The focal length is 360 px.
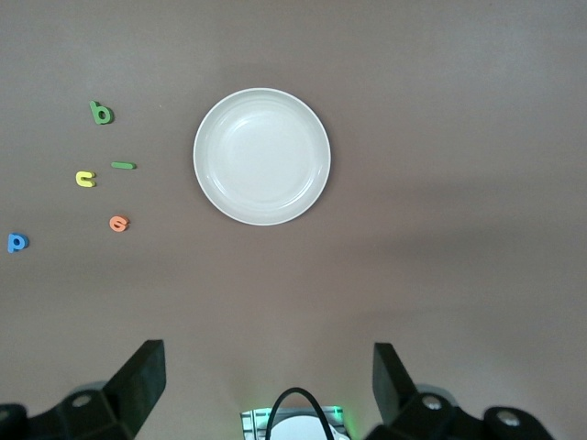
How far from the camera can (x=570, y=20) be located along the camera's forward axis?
1.599ft

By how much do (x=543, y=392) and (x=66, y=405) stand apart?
2.712 feet

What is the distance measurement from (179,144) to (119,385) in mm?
464

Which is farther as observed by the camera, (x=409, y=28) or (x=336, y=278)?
(x=336, y=278)

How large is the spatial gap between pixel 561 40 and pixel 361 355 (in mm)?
577

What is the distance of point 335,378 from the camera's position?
65.5 cm

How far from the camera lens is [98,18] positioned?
18.86 inches

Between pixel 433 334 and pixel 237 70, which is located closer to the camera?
pixel 237 70

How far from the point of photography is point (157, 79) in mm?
503

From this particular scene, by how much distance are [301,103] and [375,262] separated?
28.1 centimetres

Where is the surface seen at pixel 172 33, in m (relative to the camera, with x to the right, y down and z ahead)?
(-0.170, -0.260, 0.485)

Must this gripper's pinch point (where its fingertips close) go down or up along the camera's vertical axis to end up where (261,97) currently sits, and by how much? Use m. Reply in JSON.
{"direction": "up", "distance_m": 0.234}

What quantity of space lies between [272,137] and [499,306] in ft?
1.589

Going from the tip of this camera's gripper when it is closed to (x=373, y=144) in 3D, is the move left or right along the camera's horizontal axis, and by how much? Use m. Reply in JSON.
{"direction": "right", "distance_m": 0.128}

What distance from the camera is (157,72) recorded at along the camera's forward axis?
500 mm

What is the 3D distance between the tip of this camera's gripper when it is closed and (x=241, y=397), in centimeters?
58.0

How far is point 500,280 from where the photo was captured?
60.2cm

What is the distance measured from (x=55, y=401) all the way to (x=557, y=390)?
95.1cm

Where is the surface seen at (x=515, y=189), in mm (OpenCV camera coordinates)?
(347, -51, 556)

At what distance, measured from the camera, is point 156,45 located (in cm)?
49.0

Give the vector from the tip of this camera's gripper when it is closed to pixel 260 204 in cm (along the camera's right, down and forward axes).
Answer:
(-4.5, -8.6, 39.0)

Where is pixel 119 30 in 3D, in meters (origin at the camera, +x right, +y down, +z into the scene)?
(-0.242, -0.263, 0.483)

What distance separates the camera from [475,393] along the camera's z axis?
0.671 metres

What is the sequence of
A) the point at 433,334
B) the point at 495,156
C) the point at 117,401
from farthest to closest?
the point at 433,334 > the point at 495,156 > the point at 117,401

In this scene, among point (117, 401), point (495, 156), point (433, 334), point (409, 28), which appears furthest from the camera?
point (433, 334)

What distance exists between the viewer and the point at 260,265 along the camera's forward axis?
1.934ft
